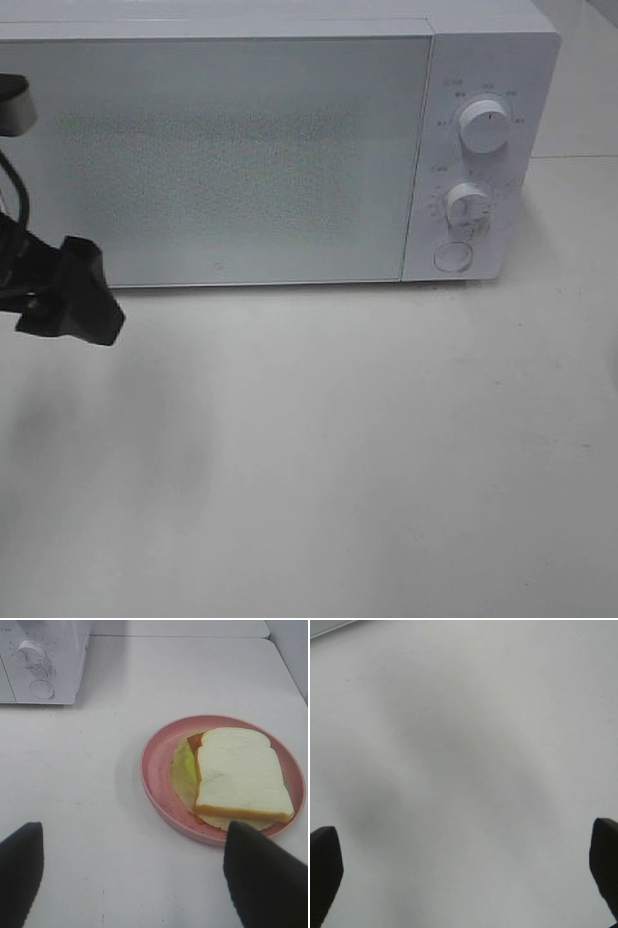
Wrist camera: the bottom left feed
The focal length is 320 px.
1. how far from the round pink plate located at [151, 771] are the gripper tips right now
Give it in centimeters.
32.4
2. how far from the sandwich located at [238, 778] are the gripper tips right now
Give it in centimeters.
29.2
